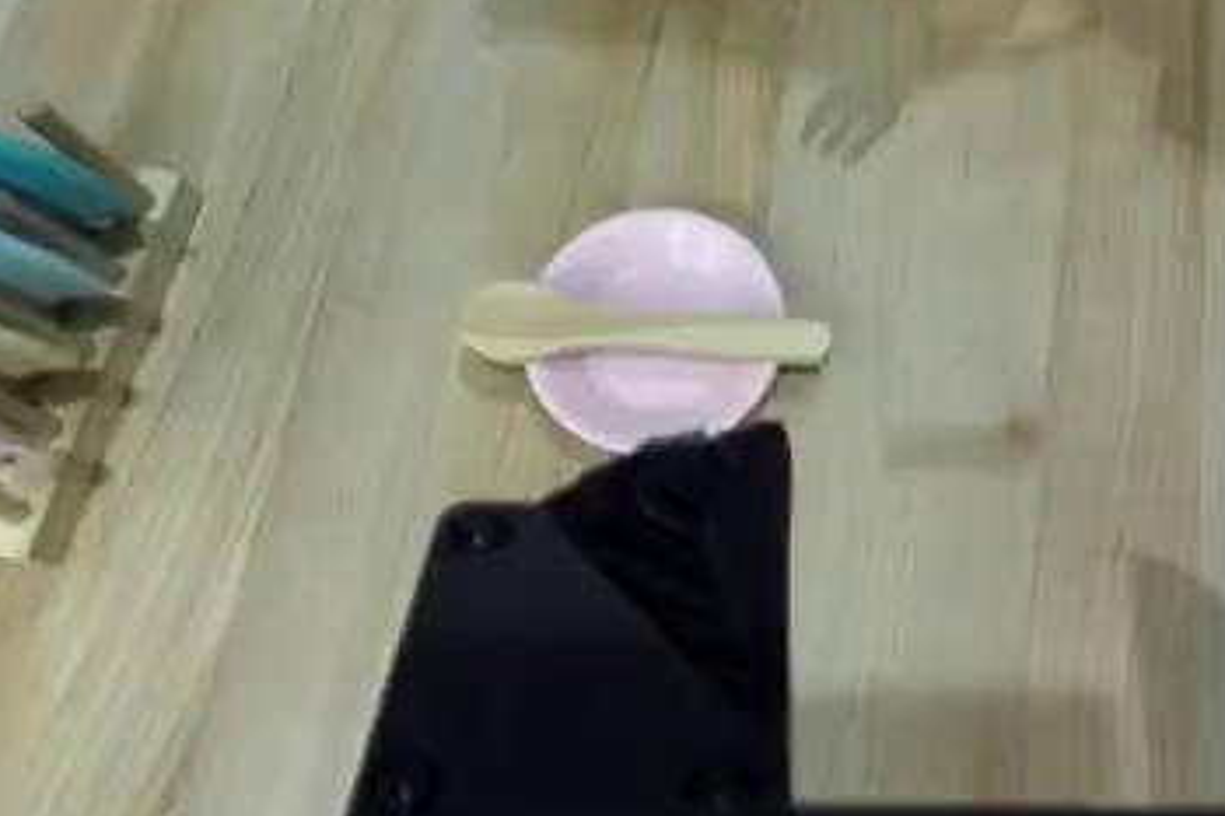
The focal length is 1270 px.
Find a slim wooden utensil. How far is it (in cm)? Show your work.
Pixel: (530, 323)
Opposite edges: (463, 323), (827, 327)
Size in pixels = sqrt((827 - 463)^2 + (327 - 323)^2) = 364 px
Actual size: about 10.8 cm
Depth = focal length * actual size / size in pixels = 1270 * 10.8 / 364 = 37.7 cm
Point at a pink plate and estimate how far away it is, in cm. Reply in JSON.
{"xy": [659, 257], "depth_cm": 39.5}
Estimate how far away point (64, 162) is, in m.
0.350
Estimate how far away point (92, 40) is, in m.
0.444
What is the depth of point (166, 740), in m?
0.359
